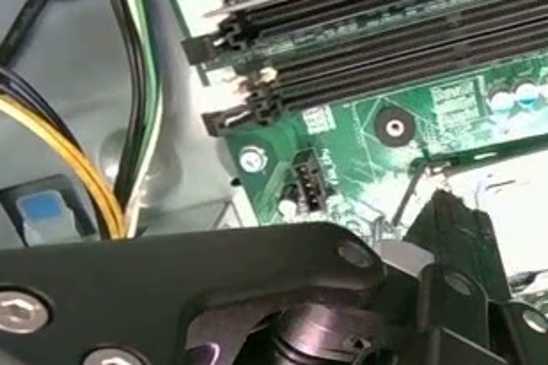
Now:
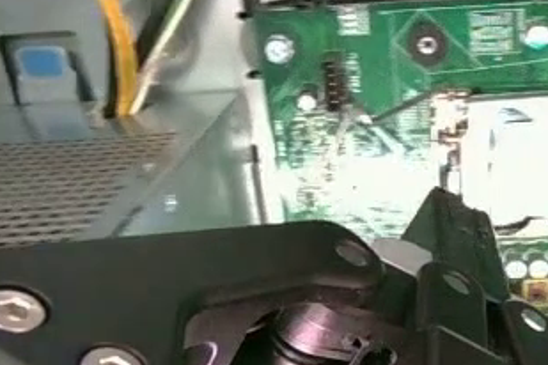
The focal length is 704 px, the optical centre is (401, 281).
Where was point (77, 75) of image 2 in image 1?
[74, 212]
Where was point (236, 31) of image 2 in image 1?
[212, 145]
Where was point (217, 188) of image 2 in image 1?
hidden
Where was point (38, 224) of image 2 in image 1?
out of view
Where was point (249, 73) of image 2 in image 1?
[232, 181]
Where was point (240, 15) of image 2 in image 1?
[212, 130]
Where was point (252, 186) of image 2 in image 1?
hidden
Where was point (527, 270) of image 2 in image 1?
hidden
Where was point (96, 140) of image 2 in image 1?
hidden
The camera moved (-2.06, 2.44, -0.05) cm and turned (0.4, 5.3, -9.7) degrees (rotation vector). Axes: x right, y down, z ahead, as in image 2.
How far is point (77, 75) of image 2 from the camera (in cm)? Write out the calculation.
In image 1: (74, 212)
Lens distortion: small
Without the rotation = (74, 212) rotated by (-0.4, -5.3, 9.7) degrees = (9, 151)
Parallax in y = 151 − 75 = 76 px
Pixels from centre = 151 − 281 = -130 px
Depth = (focal length × move down − pixels from centre × move ahead) / parallax = (704 × 2.44 − (-130) × (-0.05)) / 76 = (1717.76 − 6.5) / 76 = 1711.26 / 76 = 22.5 cm
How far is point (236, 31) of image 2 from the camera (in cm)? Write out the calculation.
In image 1: (212, 145)
Lens distortion: small
Without the rotation = (212, 145) rotated by (-0.4, -5.3, 9.7) degrees = (167, 110)
Parallax in y = 110 − 31 = 79 px
Pixels from centre = 110 − 281 = -171 px
Depth = (focal length × move down − pixels from centre × move ahead) / parallax = (704 × 2.44 − (-171) × (-0.05)) / 79 = (1717.76 − 8.55) / 79 = 1709.21 / 79 = 21.6 cm
